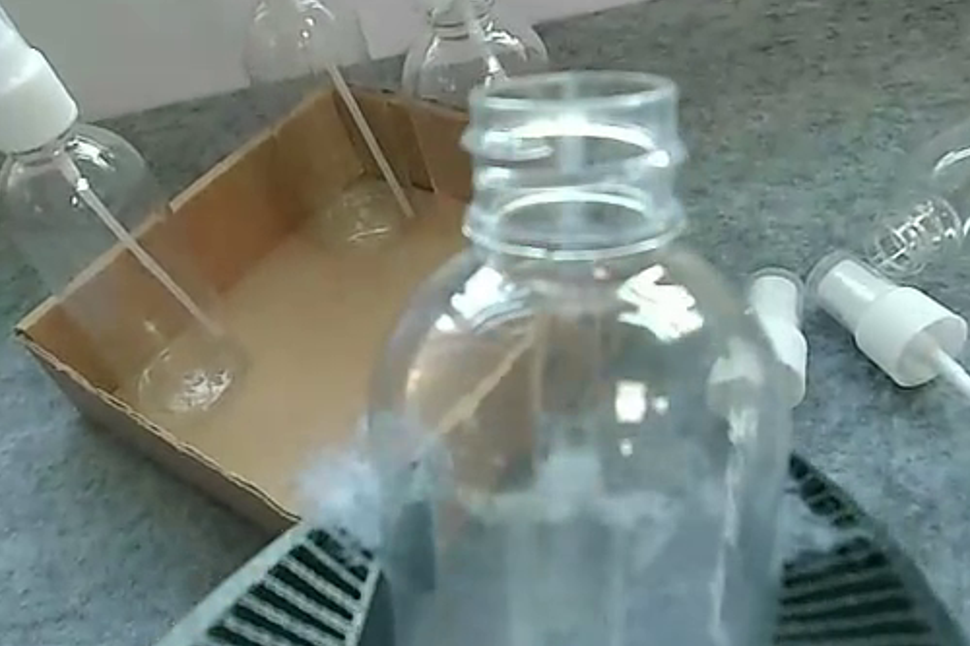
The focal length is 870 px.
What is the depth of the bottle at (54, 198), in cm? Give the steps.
True span ≈ 3.9 cm
Edges: (8, 224), (137, 152)
Span in pixels = √((137 − 8)² + (224 − 152)²) = 148 px
Distance from the camera = focal length × true span / span in pixels = 870 × 3.9 / 148 = 22.9 cm
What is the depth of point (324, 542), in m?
0.111
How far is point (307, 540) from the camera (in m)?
0.109
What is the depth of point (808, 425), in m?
0.235
